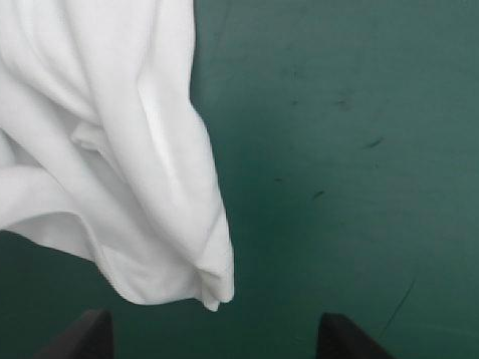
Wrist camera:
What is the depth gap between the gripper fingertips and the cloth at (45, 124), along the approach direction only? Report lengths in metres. Approximately 0.106 metres.
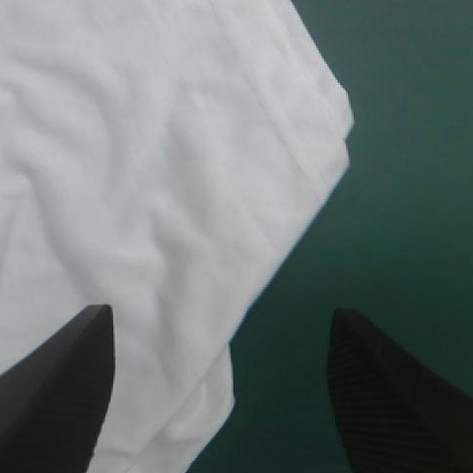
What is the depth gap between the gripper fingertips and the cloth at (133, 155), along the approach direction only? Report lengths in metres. Approximately 0.108 metres.
